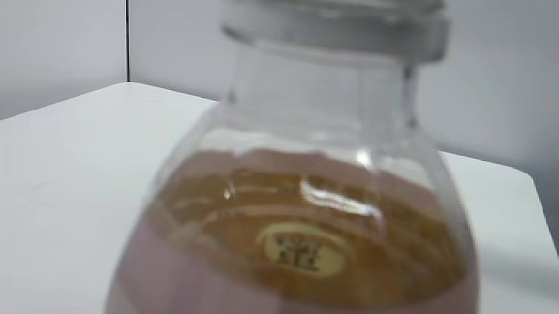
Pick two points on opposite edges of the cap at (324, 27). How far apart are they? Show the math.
Actual span ≈ 23.9 cm
Edges: (223, 27), (448, 27)
Apparent span = 448 − 223 = 225 px
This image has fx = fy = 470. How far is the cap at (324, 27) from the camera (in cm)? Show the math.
Depth = focal length × actual span / apparent span = 470 × 23.9 / 225 = 49.9 cm
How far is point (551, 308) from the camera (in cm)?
27.7
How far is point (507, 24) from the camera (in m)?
0.436
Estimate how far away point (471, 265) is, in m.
0.306
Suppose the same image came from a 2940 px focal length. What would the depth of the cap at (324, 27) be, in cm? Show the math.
Depth = focal length × actual span / apparent span = 2940 × 23.9 / 225 = 312.3 cm
